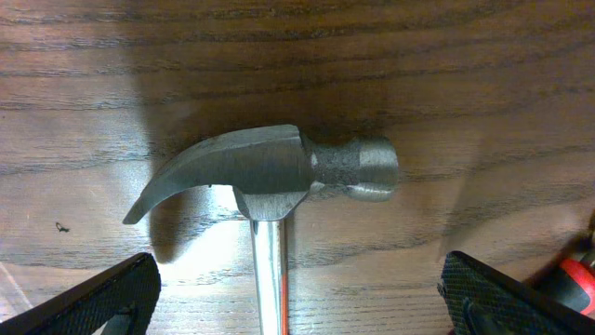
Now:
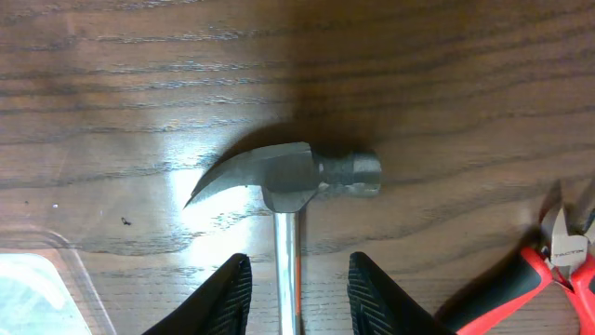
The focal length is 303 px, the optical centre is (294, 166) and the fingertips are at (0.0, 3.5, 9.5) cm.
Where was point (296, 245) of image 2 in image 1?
[281, 258]
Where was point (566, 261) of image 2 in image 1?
out of view
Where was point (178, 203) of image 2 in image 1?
[128, 204]
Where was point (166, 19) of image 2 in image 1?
out of view
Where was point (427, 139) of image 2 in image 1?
[456, 121]
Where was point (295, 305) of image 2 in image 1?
[281, 327]
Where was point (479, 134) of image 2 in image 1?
[526, 115]
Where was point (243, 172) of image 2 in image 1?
[205, 167]
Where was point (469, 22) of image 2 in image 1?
out of view
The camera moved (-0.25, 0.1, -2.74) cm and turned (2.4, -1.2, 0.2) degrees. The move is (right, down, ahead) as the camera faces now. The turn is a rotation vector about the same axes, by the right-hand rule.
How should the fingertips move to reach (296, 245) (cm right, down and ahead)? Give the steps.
In image 1: (281, 258)
Lens distortion: small
Without the rotation = (281, 258) rotated by (-2.4, 1.2, -0.2) degrees = (288, 272)
Shift in y = 272 - 245 = 27 px
Pixels from centre = 272 - 166 = 106 px
Depth = (focal length * move down - pixels from centre * move ahead) / shift = (303 * 0.1 - 106 * (-2.74)) / 27 = (30.3 - (-290.44)) / 27 = 320.74 / 27 = 11.9 cm
Right of the camera = (x - centre x) * depth / focal length = (296 - 294) * 11.9 / 303 = 0.1 cm
Down from the camera = (y - centre y) * depth / focal length = (245 - 166) * 11.9 / 303 = 3.1 cm
From the fingertips = (right, down, depth) - fingertips = (0.1, 3.1, 11.9) - (0.0, 3.5, 9.5) = (0.1, -0.4, 2.4) cm
If I closed now, would that point be between the fingertips? no
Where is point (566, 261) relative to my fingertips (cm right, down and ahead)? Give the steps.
In image 1: out of view, so can't triangulate
Estimated depth: about 11.5 cm
Right of the camera: about 10.5 cm
Down from the camera: about 3.6 cm
From the fingertips = (right, down, depth) - fingertips = (10.5, 3.6, 11.5) - (0.0, 3.5, 9.5) = (10.5, 0.1, 2.0) cm
If I closed now, would that point be between the fingertips? no
